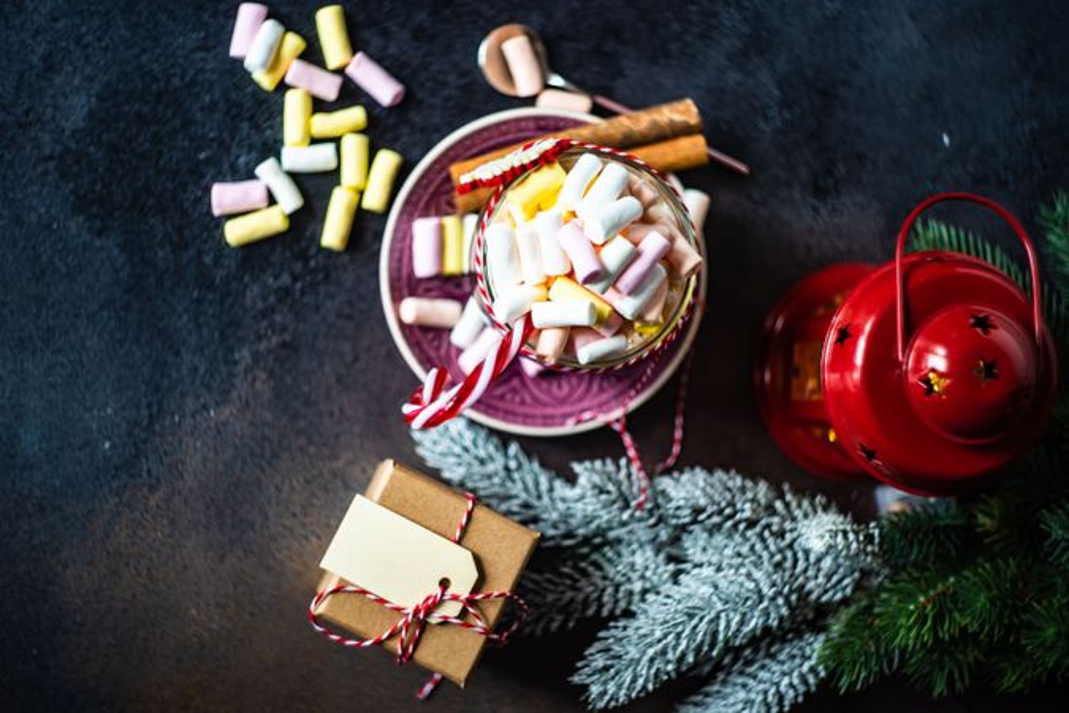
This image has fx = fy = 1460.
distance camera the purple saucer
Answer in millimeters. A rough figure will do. ~716 millimetres
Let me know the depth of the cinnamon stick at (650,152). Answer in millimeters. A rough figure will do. ~720 millimetres
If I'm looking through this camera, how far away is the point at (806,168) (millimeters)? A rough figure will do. ~751 millimetres
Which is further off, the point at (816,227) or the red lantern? the point at (816,227)
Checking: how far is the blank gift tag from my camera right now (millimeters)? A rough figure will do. ~664 millimetres
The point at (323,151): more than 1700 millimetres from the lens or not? no
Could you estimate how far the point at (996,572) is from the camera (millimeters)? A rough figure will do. ~652 millimetres
